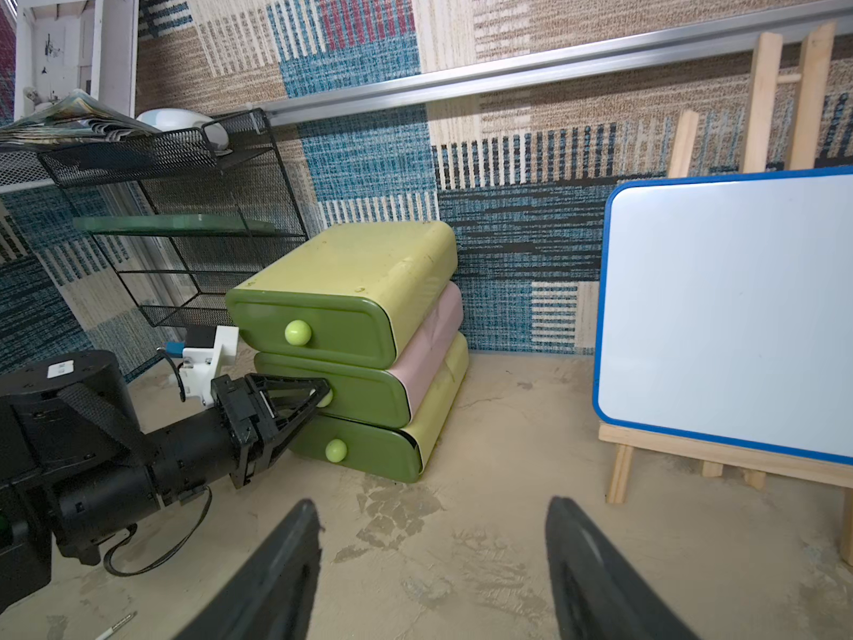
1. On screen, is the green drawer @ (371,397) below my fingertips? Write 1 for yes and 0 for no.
0.
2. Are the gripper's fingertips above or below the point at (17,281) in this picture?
The gripper's fingertips appear below the point at (17,281) in the picture.
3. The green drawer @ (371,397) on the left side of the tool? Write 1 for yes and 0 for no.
1
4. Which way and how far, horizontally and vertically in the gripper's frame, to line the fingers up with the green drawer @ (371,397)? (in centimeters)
The gripper should go 6.9 cm left and 15.3 cm down.
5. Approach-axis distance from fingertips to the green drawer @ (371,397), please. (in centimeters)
Around 24.1 cm forward.
